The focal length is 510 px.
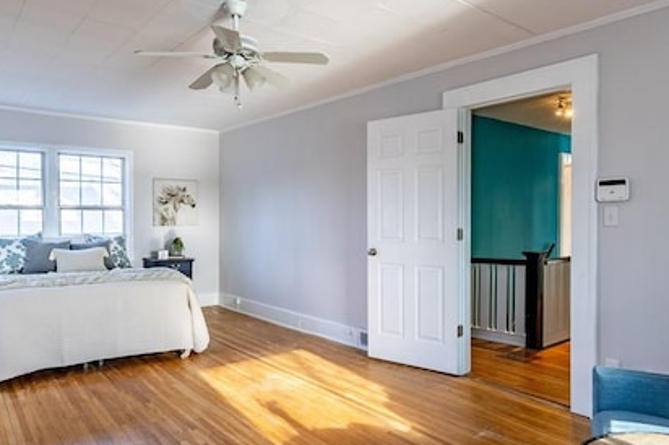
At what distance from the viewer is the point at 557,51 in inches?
139

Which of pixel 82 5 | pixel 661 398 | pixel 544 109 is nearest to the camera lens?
pixel 661 398

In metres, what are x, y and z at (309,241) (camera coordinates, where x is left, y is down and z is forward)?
(0.29, 0.22, 5.68)

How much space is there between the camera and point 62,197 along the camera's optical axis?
19.9 ft

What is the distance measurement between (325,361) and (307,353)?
0.33m

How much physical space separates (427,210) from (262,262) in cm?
289

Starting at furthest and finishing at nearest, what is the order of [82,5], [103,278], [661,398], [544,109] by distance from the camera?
[544,109]
[103,278]
[82,5]
[661,398]

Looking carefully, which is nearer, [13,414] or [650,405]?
[650,405]

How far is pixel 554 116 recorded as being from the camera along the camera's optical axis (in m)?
6.15

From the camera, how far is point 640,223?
3.12 metres

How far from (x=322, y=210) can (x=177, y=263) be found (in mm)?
2279

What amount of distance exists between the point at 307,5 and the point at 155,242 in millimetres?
4590

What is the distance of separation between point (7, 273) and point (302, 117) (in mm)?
3456

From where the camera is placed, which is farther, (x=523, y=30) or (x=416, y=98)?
(x=416, y=98)

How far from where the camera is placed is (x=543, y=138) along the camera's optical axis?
6.91m

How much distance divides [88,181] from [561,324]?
5.73 meters

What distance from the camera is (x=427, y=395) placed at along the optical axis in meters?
3.59

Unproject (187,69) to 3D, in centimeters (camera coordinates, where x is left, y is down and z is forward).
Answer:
(120, -124, 420)

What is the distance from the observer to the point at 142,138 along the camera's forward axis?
666cm

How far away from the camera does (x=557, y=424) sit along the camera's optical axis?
3085mm

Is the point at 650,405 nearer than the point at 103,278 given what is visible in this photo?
Yes

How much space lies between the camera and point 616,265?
3.21 meters

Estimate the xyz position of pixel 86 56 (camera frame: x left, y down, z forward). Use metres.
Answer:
(1.91, -1.27, 3.95)
